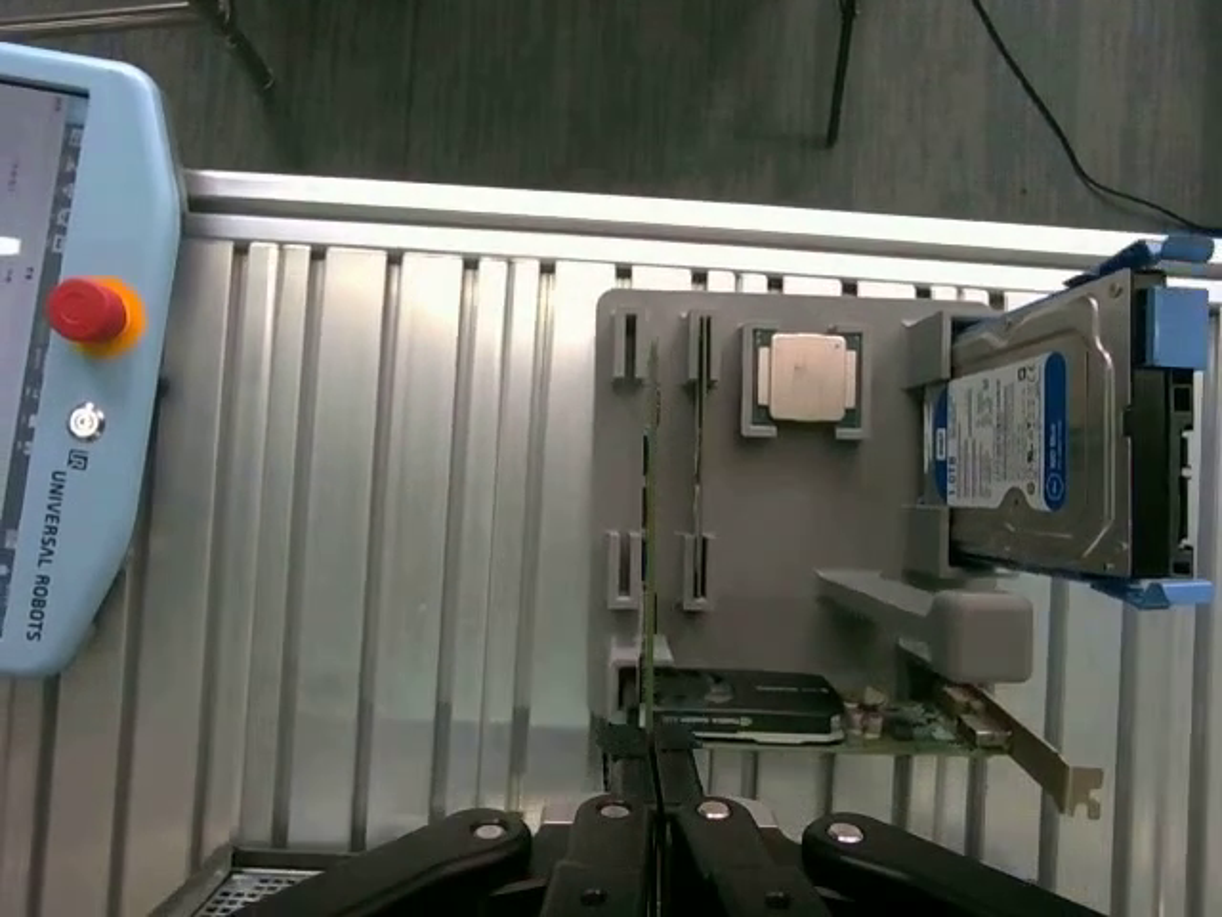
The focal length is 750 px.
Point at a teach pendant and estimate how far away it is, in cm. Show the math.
Pixel: (58, 365)
Endpoints: (92, 58), (92, 623)
Size in the image = 623 - 58 = 565 px
True size ≈ 26.9 cm
Distance from the camera = focal length * true size / size in the image = 750 * 26.9 / 565 = 35.7 cm
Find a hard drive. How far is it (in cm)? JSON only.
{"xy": [1041, 440], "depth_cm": 28.4}
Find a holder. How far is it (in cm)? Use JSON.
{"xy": [802, 633], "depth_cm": 38.2}
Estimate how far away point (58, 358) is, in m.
0.35
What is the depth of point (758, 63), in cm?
126.8
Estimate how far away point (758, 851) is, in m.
0.10
